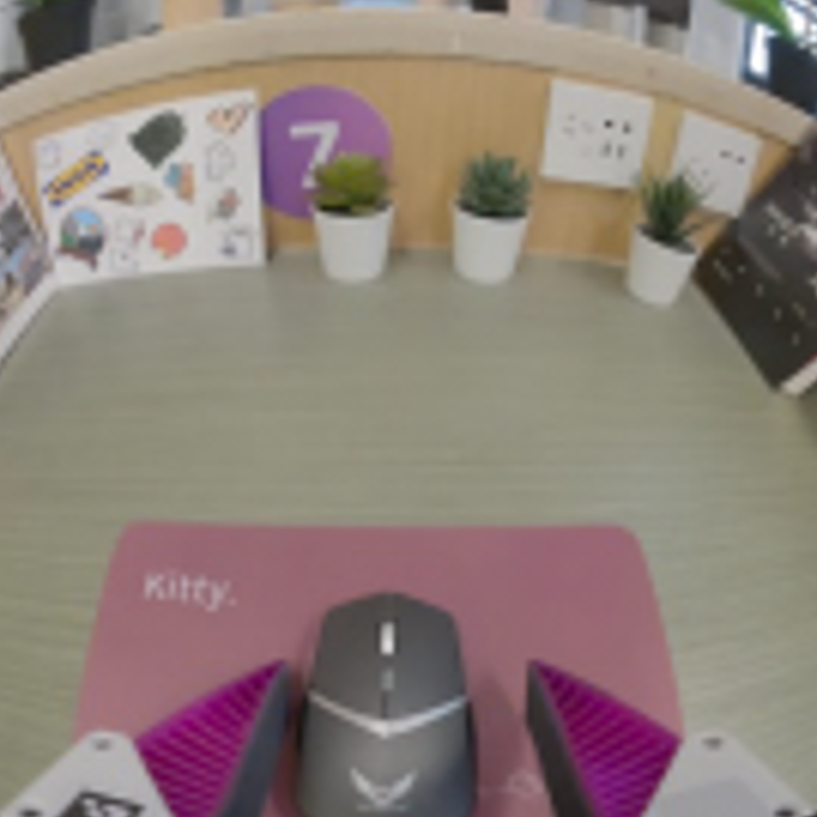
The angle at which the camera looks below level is 45°.
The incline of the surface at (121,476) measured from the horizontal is 0°.
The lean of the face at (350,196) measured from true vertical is 5°.
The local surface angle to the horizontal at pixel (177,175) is 80°.
